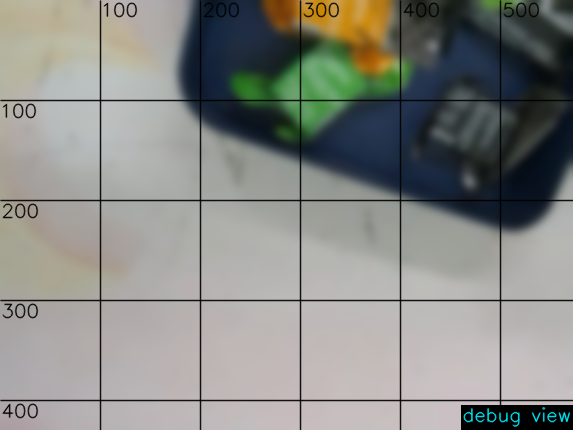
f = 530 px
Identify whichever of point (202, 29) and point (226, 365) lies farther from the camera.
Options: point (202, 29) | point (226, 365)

point (226, 365)

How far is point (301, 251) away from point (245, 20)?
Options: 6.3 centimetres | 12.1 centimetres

12.1 centimetres

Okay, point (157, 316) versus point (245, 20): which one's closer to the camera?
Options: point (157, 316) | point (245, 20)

point (245, 20)

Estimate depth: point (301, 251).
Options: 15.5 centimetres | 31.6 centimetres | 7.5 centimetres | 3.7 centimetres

31.6 centimetres

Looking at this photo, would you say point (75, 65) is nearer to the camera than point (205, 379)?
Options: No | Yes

Yes

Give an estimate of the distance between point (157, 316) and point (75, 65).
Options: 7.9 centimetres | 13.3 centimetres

13.3 centimetres

